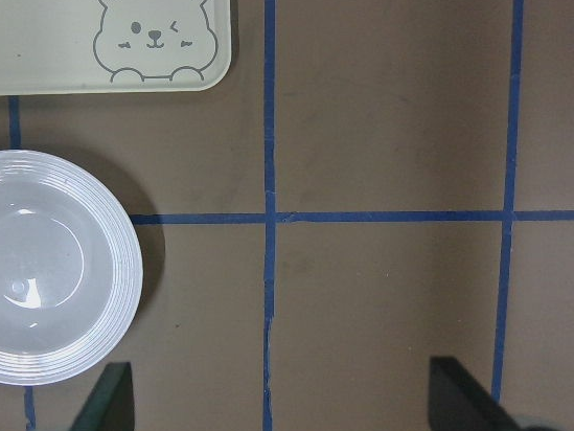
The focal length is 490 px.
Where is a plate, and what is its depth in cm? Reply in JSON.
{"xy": [20, 280], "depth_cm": 47.6}
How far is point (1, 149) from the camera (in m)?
0.47
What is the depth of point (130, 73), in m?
0.46
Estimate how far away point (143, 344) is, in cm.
49.4
